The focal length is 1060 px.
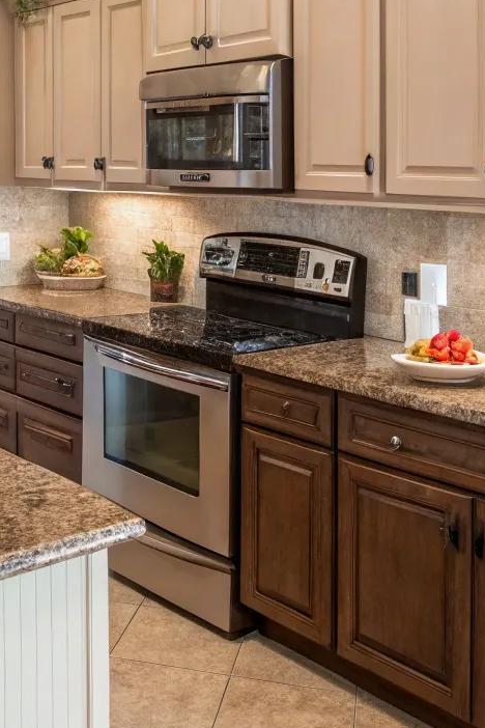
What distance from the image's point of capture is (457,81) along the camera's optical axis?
283 centimetres

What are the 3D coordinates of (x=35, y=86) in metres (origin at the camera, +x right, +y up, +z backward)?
(-0.92, 1.23, -4.56)

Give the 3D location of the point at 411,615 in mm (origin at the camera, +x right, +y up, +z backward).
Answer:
(434, -636, -2908)

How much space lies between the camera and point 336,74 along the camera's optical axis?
3179mm

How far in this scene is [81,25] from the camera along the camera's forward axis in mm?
4252

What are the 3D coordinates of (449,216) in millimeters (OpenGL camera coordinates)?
(640, 459, -3290)

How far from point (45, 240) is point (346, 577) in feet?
8.30

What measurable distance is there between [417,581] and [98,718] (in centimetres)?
110

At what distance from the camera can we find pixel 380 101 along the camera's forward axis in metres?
3.06

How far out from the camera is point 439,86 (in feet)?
9.45

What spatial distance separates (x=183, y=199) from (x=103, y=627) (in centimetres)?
262

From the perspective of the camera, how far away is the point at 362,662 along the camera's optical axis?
3.09 m

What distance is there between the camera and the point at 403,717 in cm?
311

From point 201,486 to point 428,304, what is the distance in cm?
94

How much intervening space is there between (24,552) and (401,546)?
1.40m

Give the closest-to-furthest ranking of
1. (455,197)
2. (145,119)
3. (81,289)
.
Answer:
1. (455,197)
2. (145,119)
3. (81,289)

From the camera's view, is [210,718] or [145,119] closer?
[210,718]

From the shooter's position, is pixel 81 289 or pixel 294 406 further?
pixel 81 289

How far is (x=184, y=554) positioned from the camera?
3579mm

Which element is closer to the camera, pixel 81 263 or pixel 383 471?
pixel 383 471

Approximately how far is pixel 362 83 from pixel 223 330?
102 cm

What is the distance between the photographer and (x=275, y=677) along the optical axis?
3319 mm

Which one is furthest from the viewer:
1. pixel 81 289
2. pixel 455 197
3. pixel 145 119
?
pixel 81 289
